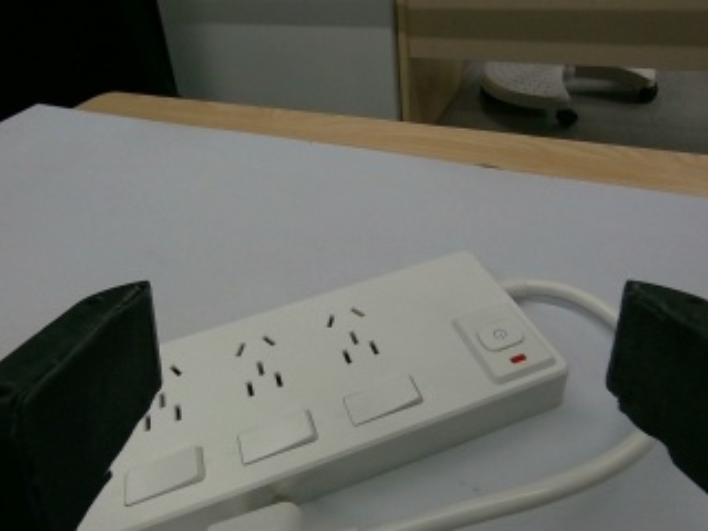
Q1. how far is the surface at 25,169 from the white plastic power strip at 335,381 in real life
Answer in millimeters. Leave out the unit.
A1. 424

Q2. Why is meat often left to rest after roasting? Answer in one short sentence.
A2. Resting helps the meat keep its juices when it is cut.

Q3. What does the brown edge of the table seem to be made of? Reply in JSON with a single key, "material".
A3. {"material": "wood"}

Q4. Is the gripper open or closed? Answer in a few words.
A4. It is open.

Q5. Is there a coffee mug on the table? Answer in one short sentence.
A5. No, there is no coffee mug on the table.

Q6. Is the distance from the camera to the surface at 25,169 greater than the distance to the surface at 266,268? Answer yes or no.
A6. Yes.

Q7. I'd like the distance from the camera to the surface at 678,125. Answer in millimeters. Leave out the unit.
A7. 1531

